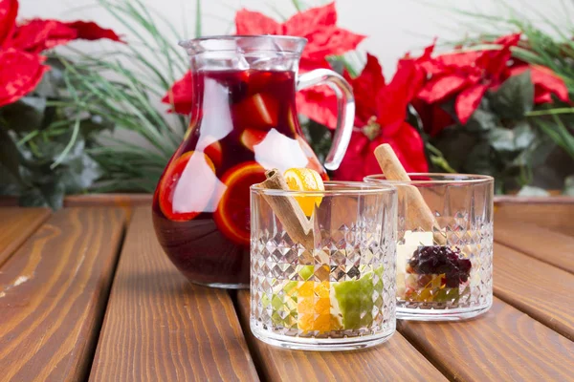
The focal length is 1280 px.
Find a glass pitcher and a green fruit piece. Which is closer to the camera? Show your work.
Glass pitcher: at (236, 150), depth ≈ 94.2 cm
Green fruit piece: at (359, 299), depth ≈ 80.5 cm
Comparison: 80.5 < 94.2
Closer to the camera: green fruit piece
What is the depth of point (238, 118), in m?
0.95
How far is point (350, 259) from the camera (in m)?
0.81
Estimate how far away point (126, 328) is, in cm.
85.2
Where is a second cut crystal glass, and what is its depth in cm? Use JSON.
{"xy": [325, 270], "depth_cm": 81.0}
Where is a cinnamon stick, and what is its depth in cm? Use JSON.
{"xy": [408, 193], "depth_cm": 88.6}
